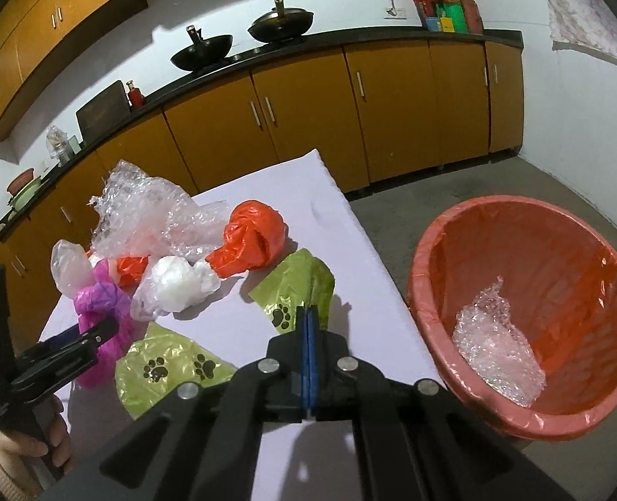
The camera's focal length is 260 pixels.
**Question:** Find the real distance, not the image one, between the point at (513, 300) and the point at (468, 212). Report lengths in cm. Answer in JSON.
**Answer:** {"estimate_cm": 17.1}

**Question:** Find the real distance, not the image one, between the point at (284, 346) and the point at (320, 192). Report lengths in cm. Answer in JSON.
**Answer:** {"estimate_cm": 26.0}

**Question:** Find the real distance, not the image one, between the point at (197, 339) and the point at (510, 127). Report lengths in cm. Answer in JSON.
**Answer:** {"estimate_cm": 175.6}

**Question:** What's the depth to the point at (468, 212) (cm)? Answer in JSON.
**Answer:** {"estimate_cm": 25.2}

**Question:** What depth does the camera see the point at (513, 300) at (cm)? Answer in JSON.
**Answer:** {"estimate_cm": 28.7}

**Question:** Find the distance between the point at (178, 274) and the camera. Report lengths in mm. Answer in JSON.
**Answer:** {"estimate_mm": 216}

